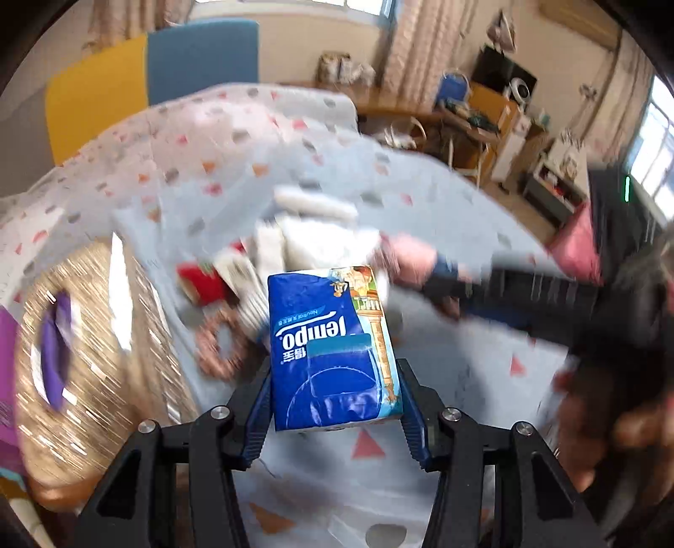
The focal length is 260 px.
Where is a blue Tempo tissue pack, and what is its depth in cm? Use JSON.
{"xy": [324, 337], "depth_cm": 10.6}
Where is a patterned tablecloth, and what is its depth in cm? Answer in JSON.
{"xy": [400, 484], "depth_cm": 15.7}
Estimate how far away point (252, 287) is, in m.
0.202
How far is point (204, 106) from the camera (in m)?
0.428
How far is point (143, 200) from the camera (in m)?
0.310
